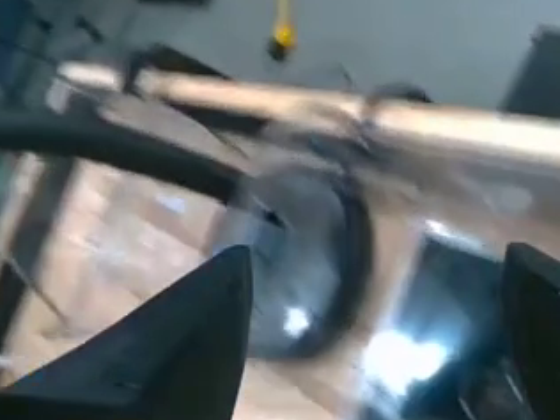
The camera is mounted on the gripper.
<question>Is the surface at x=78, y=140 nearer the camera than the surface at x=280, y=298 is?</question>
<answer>yes</answer>
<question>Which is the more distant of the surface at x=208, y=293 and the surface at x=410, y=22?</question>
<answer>the surface at x=410, y=22</answer>
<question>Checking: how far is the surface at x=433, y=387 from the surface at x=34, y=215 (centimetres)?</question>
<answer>approx. 58.9 cm</answer>
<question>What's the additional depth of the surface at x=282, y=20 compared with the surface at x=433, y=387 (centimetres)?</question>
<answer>approx. 172.7 cm</answer>
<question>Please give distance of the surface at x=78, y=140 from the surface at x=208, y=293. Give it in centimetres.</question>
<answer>approx. 19.4 cm</answer>
